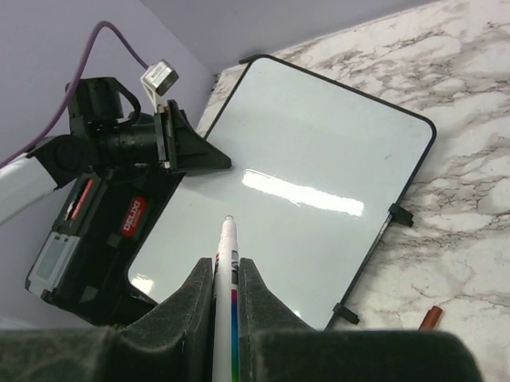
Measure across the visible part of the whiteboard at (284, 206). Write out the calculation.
Actual size: about 24.0 cm
Opposite edges: (223, 171), (368, 254)
Size in the image = sqrt((368 - 223)^2 + (254 - 171)^2) = 167 px
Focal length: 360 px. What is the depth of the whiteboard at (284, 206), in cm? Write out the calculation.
Depth = focal length * actual size / size in the image = 360 * 24.0 / 167 = 51.7 cm
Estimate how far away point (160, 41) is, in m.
0.927
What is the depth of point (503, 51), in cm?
50.4
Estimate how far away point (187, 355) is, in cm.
6.9
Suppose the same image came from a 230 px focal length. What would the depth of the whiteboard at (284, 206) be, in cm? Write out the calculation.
Depth = focal length * actual size / size in the image = 230 * 24.0 / 167 = 33.1 cm
